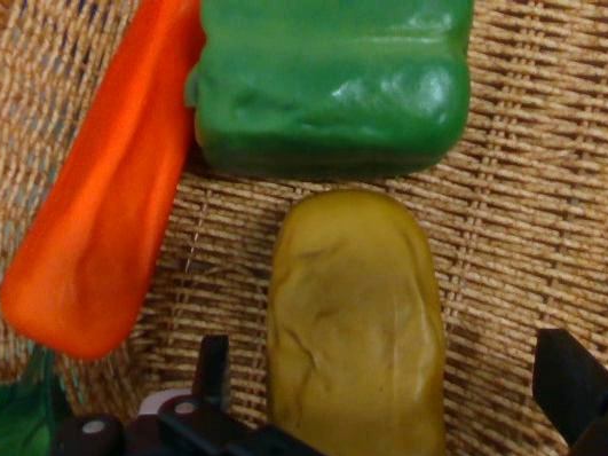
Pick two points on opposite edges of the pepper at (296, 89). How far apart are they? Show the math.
Actual size: about 8.5 cm
Opposite edges: (187, 89), (468, 89)
Apparent size = 468 - 187 = 281 px
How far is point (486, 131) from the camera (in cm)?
23.8
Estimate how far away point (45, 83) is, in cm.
23.9
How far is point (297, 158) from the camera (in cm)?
21.0
